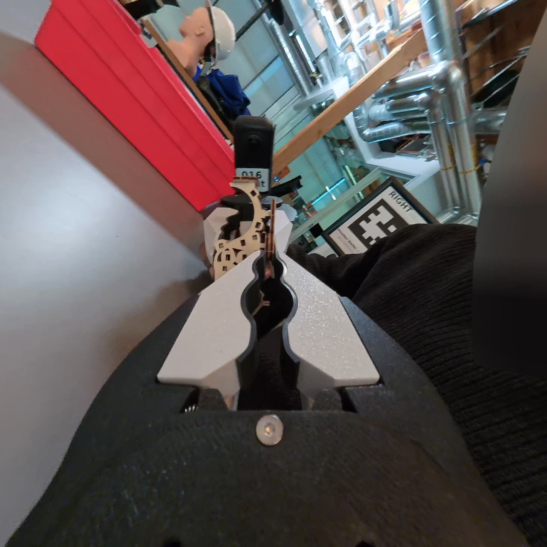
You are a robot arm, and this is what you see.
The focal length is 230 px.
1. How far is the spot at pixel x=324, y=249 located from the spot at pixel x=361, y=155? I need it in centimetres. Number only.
216.6
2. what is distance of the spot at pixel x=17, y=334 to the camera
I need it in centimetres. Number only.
10.6
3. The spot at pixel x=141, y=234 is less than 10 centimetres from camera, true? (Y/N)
N
